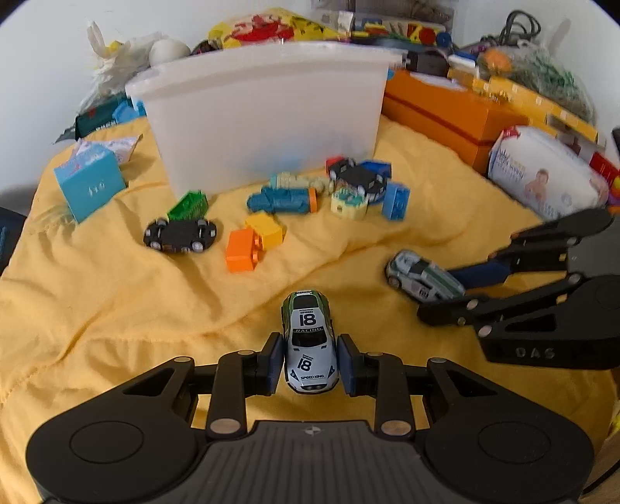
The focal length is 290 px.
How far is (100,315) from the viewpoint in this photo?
0.179 metres

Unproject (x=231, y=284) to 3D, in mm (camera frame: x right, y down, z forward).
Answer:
(-58, 6, 208)

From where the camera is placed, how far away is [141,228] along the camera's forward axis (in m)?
0.245

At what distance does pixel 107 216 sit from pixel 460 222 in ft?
1.195

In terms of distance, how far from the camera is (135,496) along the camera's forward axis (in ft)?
0.110

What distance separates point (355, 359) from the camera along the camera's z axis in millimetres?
107

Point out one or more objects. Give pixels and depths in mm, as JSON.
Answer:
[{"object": "wipes pack", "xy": [542, 174], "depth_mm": 252}, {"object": "white plastic bin", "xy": [267, 112], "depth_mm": 234}, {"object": "overturned black car", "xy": [180, 234], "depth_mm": 224}, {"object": "orange box", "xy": [446, 112], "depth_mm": 333}, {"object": "yellow cloth", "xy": [116, 310], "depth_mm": 183}, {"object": "blue box", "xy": [88, 186], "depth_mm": 256}]

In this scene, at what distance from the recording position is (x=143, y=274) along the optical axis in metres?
0.205

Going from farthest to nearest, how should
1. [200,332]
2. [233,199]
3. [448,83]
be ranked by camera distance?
1. [448,83]
2. [233,199]
3. [200,332]

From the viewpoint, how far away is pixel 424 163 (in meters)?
0.316

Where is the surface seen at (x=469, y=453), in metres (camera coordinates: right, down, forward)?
(0.034, 0.038, 0.046)

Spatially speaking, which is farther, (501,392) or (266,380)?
(266,380)

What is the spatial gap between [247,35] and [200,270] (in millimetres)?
471

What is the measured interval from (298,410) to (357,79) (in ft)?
0.947

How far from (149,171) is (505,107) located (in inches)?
20.52

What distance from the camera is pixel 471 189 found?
0.285 m

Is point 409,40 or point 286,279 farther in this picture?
point 409,40

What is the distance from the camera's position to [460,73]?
0.368 m
